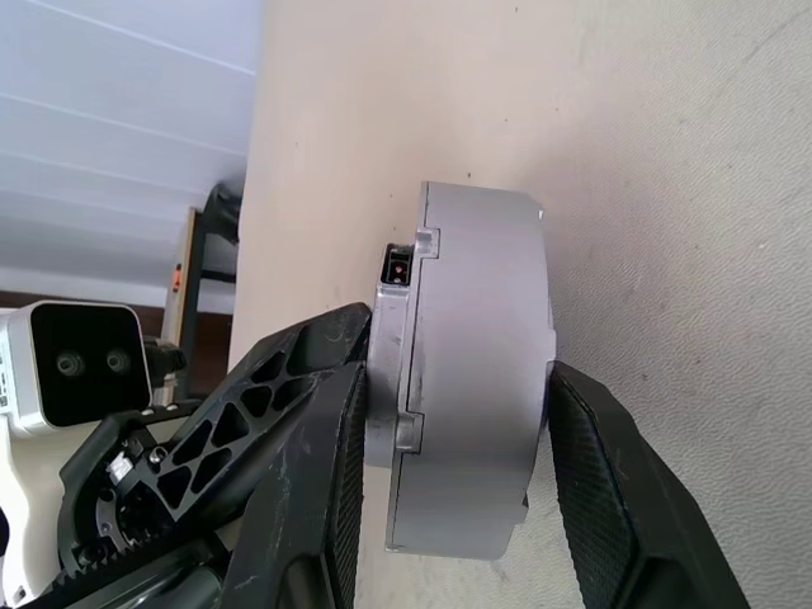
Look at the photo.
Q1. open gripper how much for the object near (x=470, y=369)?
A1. 3.1 cm

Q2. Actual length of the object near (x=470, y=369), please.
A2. 7.4 cm

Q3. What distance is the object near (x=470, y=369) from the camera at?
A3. 8.6 cm

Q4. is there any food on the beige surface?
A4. no, no food there

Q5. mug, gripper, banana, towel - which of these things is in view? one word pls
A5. gripper

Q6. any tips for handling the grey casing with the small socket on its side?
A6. grip the sides, avoid the socket

